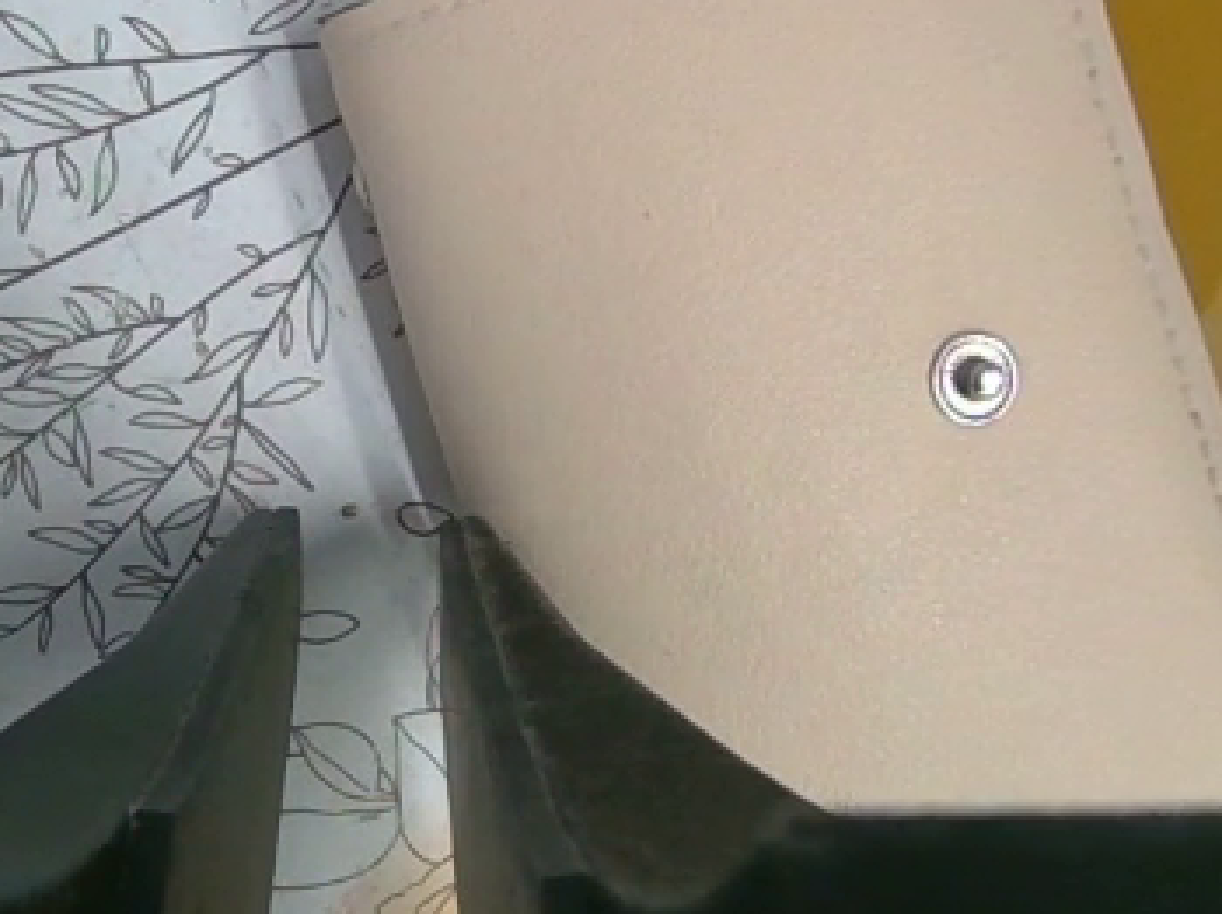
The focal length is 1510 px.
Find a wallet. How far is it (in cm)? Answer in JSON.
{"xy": [748, 148], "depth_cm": 14.2}
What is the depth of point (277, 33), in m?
0.155
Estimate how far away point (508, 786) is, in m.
0.087
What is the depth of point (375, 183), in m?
0.150
